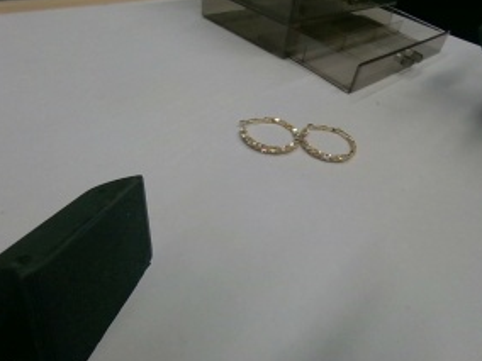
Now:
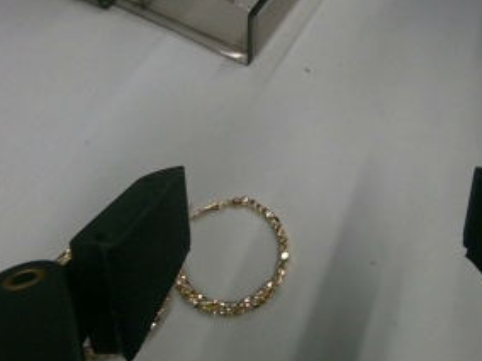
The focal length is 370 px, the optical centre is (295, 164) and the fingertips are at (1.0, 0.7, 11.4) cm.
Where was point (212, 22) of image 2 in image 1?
[337, 74]
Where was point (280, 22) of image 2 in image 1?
[368, 85]
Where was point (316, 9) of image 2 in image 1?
[387, 86]
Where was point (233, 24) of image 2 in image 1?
[348, 76]
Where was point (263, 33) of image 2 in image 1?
[360, 83]
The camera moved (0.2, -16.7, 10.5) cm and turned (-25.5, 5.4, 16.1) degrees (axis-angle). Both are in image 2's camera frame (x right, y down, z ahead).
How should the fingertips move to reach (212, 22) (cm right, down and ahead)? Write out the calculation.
In image 1: (337, 74)
Lens distortion: small
Without the rotation = (337, 74) rotated by (25.5, -5.4, -16.1) degrees = (247, -140)
Disparity in y = -140 - 22 = -162 px
Pixels from centre = -140 - 164 = -304 px
Depth = (focal length * move down - pixels from centre * move ahead) / disparity = (370 * (-16.7) - (-304) * 10.5) / (-162) = (-6179 - (-3192)) / (-162) = -2987 / (-162) = 18.4 cm
Right of the camera = (x - centre x) * depth / focal length = (212 - 295) * 18.4 / 370 = -4.1 cm
Down from the camera = (y - centre y) * depth / focal length = (22 - 164) * 18.4 / 370 = -7.1 cm
Offset = (right, down, depth) - fingertips = (-4.1, -7.1, 18.4) - (1.0, 0.7, 11.4) = (-5.1, -7.8, 7.0) cm
Between the fingers? no
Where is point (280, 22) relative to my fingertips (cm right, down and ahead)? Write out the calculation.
In image 1: (368, 85)
Lens distortion: small
Without the rotation = (368, 85) rotated by (25.5, -5.4, -16.1) degrees = (288, -134)
Disparity in y = -134 - 22 = -156 px
Pixels from centre = -134 - 164 = -298 px
Depth = (focal length * move down - pixels from centre * move ahead) / disparity = (370 * (-16.7) - (-298) * 10.5) / (-156) = (-6179 - (-3129)) / (-156) = -3050 / (-156) = 19.6 cm
Right of the camera = (x - centre x) * depth / focal length = (280 - 295) * 19.6 / 370 = -0.8 cm
Down from the camera = (y - centre y) * depth / focal length = (22 - 164) * 19.6 / 370 = -7.5 cm
Offset = (right, down, depth) - fingertips = (-0.8, -7.5, 19.6) - (1.0, 0.7, 11.4) = (-1.8, -8.2, 8.2) cm
Between the fingers? no
